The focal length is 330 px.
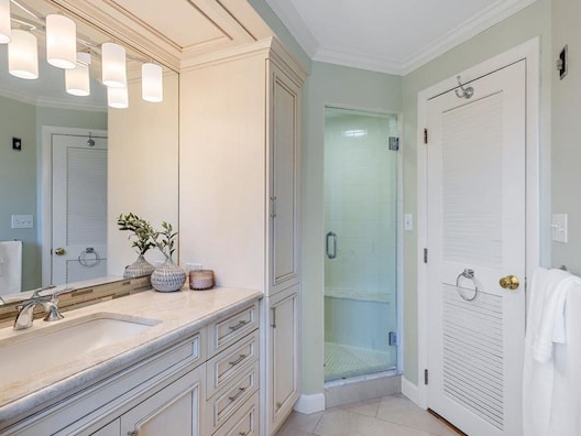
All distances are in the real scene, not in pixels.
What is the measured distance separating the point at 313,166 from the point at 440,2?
3.75ft

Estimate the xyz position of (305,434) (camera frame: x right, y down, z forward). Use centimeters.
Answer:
(9, 132, 199)

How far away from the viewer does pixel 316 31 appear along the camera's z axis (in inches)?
81.0

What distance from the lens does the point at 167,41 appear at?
1.73 metres

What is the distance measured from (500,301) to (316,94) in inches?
67.1

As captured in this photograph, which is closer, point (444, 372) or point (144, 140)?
point (144, 140)

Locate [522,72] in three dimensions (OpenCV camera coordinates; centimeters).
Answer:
(119, -75, 172)

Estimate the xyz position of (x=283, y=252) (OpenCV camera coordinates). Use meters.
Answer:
(-0.05, 0.21, 1.94)

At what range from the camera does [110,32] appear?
60.4 inches

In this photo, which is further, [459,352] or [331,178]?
[331,178]

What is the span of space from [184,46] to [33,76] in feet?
2.62

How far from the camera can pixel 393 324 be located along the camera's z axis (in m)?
2.58

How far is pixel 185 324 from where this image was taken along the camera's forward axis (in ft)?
3.88

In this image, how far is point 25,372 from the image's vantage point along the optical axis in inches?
39.8

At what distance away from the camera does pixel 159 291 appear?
5.55ft

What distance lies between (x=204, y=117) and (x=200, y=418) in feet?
4.93

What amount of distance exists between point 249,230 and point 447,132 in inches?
55.6

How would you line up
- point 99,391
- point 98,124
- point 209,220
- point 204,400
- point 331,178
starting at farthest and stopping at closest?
point 331,178 → point 209,220 → point 98,124 → point 204,400 → point 99,391

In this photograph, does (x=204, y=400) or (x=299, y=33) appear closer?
(x=204, y=400)

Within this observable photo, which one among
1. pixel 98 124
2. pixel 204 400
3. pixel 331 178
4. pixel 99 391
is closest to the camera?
pixel 99 391

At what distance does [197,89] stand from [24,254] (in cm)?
121

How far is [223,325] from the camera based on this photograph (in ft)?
4.70

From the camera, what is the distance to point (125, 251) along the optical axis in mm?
1686
